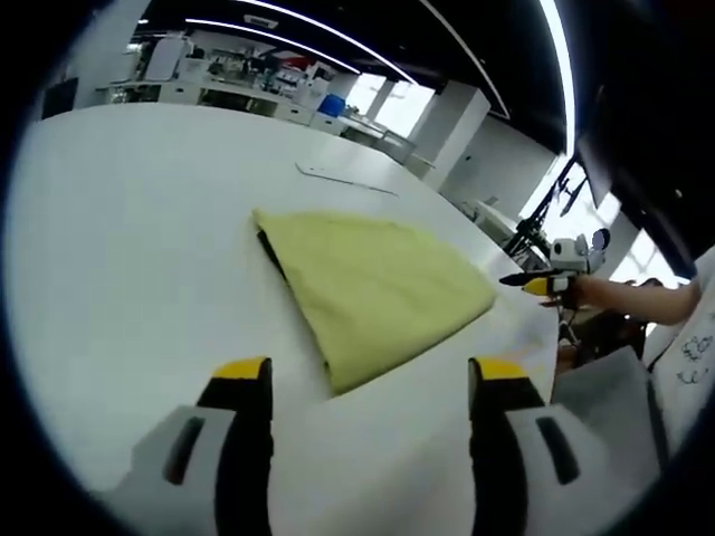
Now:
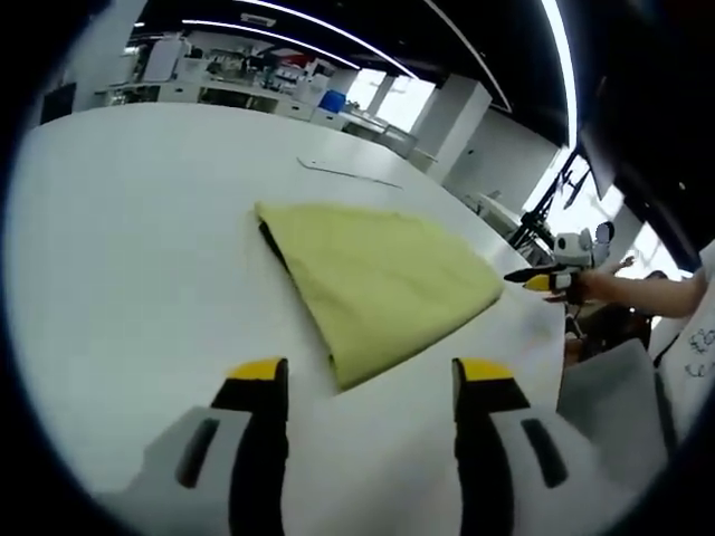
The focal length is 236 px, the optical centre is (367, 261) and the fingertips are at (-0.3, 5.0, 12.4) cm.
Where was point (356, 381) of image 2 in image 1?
[349, 387]
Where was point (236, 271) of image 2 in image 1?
[234, 278]
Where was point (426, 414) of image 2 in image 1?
[416, 419]
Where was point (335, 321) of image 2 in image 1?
[330, 328]
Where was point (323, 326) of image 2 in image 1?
[318, 334]
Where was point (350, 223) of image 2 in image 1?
[346, 232]
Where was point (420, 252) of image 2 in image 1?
[415, 261]
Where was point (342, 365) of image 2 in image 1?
[336, 372]
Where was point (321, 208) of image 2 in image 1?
[318, 216]
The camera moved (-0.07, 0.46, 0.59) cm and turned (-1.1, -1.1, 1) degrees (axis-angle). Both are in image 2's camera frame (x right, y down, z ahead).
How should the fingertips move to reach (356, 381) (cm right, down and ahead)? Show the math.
Match in image 1: (349, 387)
Lens distortion: small
With the camera's turn undone = (349, 387) rotated by (1.1, 1.1, -1) degrees = (356, 381)
Disparity in x = 356 - 356 = 0 px, too small to triangulate
Estimated depth ≈ 14.6 cm
Right of the camera ≈ -0.8 cm
Down from the camera ≈ 8.2 cm
From the fingertips = (right, down, depth) - fingertips = (-0.8, 8.2, 14.6) - (-0.3, 5.0, 12.4) = (-0.5, 3.2, 2.2) cm
Between the fingers? no
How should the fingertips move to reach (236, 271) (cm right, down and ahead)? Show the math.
Match in image 1: (234, 278)
Lens distortion: too large to triangulate
Estimated depth ≈ 17.0 cm
Right of the camera ≈ -10.7 cm
Down from the camera ≈ 0.8 cm
From the fingertips = (right, down, depth) - fingertips = (-10.7, 0.8, 17.0) - (-0.3, 5.0, 12.4) = (-10.4, -4.2, 4.6) cm
Between the fingers? no
